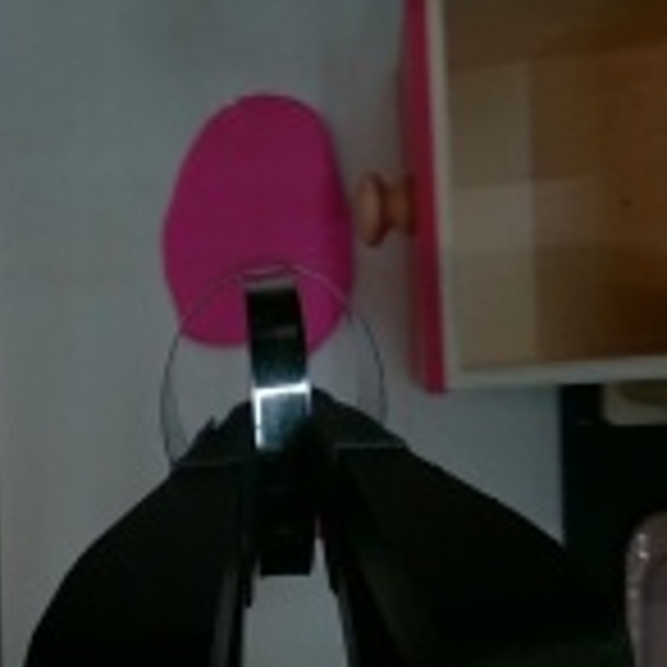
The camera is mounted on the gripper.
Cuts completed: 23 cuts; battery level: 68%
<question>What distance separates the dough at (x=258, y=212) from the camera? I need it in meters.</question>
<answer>Roughly 0.327 m</answer>
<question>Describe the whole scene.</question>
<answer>A black gripper holds a thin ring-shaped tool with a dark handle over a flat, bright pink piece on a pale surface. To the right is an open wooden drawer or box with a pink front and a round wooden knob. Part of a dark object and a clear item show at the lower right.</answer>
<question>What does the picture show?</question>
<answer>A gripper holds a round, thin-rimmed tool by a flat pink piece, next to a wooden drawer with a knob.</answer>
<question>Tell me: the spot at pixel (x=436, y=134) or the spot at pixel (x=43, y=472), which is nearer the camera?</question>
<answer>The spot at pixel (x=436, y=134)</answer>
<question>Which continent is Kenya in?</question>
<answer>Kenya is in Africa.</answer>
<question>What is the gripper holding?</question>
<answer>A ring-shaped tool with a dark handle</answer>
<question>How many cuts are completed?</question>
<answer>23 cuts have been completed.</answer>
